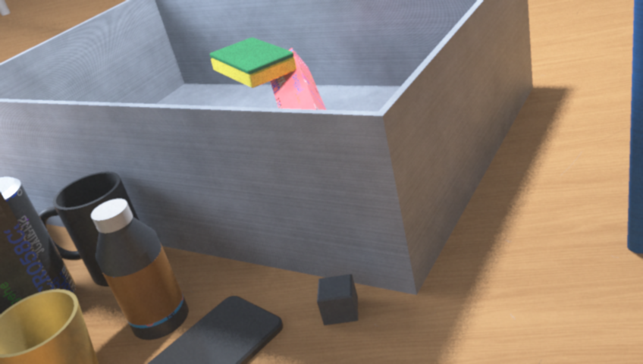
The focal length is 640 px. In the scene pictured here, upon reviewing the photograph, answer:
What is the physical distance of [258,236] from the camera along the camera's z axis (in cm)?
59.9

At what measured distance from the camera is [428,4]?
0.817 meters

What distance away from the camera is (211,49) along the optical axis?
1.041m

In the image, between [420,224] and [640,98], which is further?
[420,224]

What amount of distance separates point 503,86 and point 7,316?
53.4 centimetres

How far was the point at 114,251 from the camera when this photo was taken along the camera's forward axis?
1.709ft

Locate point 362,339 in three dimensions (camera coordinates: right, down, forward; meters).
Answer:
(0.033, 0.125, 0.509)

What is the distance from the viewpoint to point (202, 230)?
63.8 cm

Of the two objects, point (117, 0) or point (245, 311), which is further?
point (117, 0)

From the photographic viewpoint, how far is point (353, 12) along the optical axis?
0.875 meters

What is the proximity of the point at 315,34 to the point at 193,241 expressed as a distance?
15.91 inches

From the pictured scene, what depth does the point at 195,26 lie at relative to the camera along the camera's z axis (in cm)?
103.1

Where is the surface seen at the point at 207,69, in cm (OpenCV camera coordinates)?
(-19.1, -18.9, 107.0)

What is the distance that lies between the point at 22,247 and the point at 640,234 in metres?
0.503

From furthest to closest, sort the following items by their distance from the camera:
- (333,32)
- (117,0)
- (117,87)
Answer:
(117,0) → (117,87) → (333,32)

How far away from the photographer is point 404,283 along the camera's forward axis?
538 millimetres

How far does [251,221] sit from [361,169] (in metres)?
0.147
